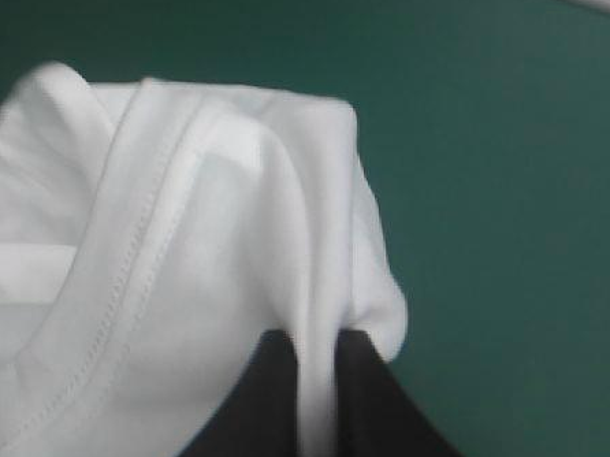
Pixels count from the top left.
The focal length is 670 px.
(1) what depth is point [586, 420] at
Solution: 25.2 centimetres, roughly.
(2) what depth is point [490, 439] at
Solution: 25.3 centimetres, roughly.
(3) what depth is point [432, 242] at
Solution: 27.4 centimetres, roughly.
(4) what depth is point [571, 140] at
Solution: 28.0 centimetres, roughly.
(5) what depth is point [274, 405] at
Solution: 9.2 centimetres, roughly.
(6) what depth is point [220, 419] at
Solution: 8.9 centimetres, roughly.
